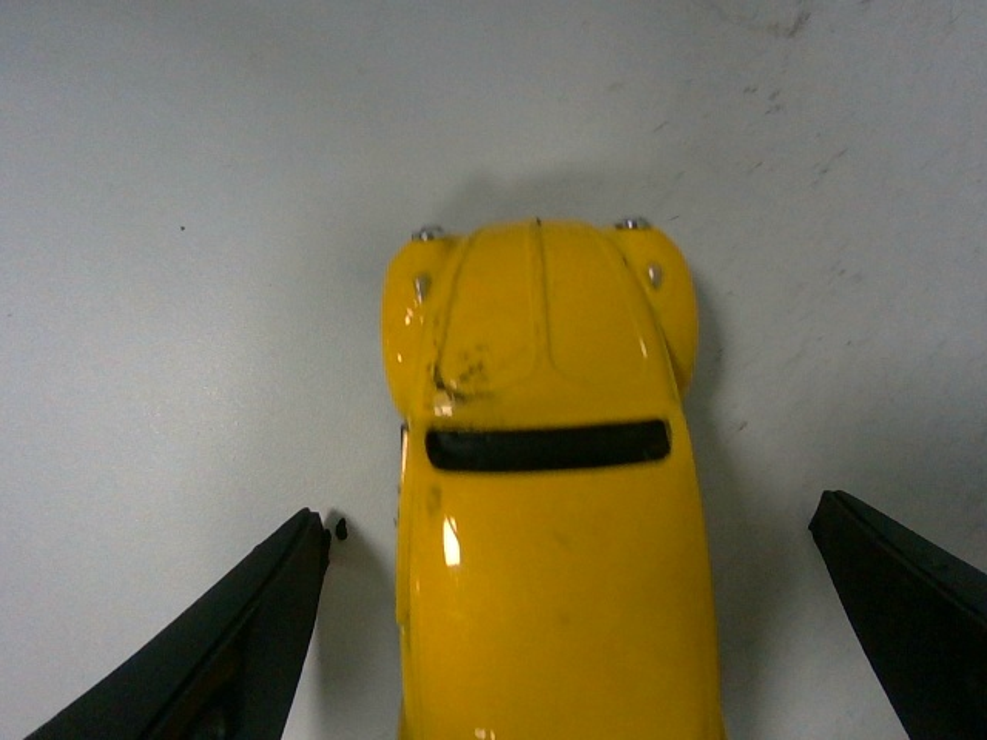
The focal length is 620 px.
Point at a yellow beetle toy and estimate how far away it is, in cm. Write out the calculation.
Location: (548, 480)
Edges: (398, 488), (695, 475)
Span in pixels = sqrt((695 - 398)^2 + (488 - 475)^2) = 297 px
True span ≈ 3.9 cm
Depth = focal length * true span / span in pixels = 620 * 3.9 / 297 = 8.1 cm
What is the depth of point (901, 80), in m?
0.121
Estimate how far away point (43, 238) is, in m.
0.111
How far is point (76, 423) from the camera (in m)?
0.106
